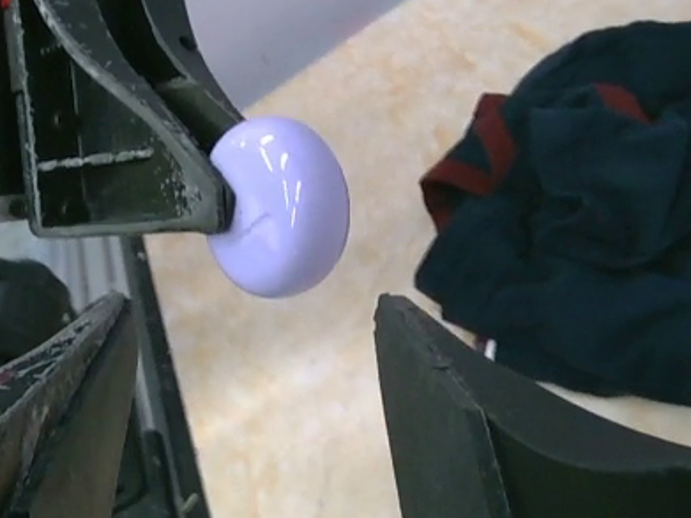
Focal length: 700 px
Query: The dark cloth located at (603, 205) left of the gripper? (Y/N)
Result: N
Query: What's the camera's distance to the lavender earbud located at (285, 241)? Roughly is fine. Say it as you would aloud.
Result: seventeen centimetres
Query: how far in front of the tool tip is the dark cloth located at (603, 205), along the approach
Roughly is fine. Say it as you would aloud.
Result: sixteen centimetres
